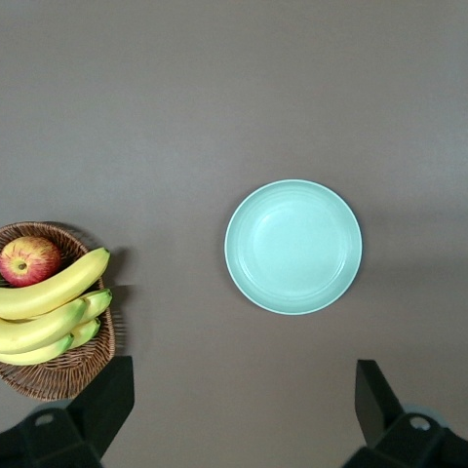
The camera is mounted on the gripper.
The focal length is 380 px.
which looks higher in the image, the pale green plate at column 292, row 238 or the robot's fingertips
the pale green plate at column 292, row 238
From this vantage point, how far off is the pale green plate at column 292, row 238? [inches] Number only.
22.3
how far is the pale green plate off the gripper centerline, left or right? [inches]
right 1.8
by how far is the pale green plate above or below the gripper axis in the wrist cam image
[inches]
up 1.0
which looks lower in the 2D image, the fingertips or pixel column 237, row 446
pixel column 237, row 446
